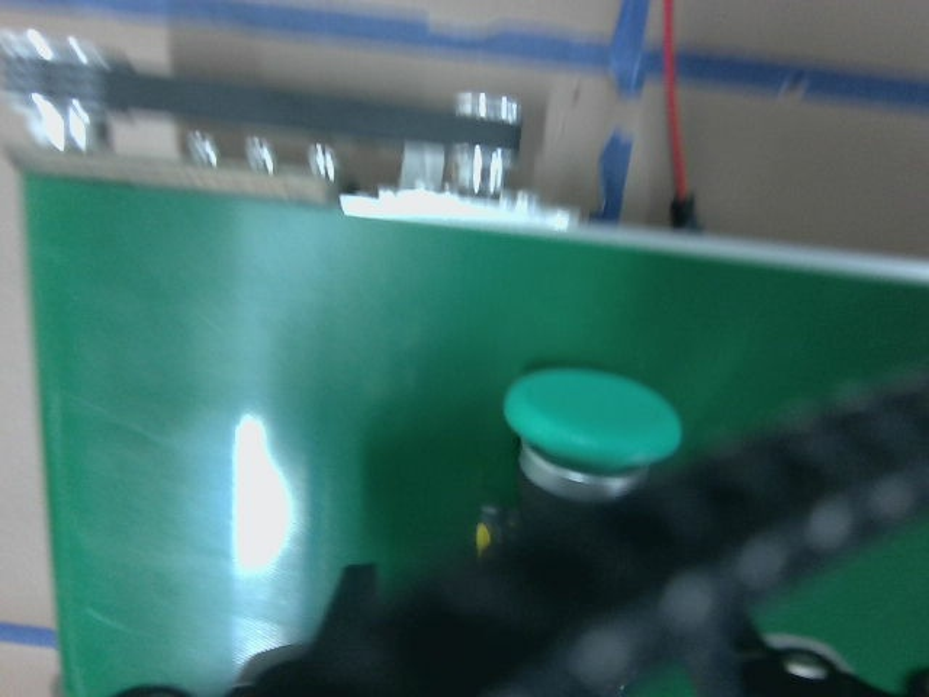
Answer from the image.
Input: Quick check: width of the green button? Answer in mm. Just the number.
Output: 24
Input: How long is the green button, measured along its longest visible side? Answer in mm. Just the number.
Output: 42
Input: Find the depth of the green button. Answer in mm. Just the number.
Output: 159
